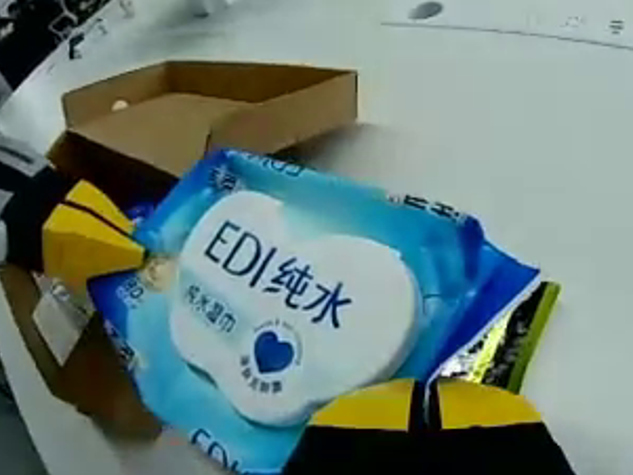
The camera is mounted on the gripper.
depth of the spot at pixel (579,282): 20.9 cm
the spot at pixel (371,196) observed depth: 15.2 cm
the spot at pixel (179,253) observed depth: 18.7 cm
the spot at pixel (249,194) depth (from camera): 18.4 cm
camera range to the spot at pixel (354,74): 31.9 cm
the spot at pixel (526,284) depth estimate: 11.1 cm
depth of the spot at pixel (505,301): 11.1 cm
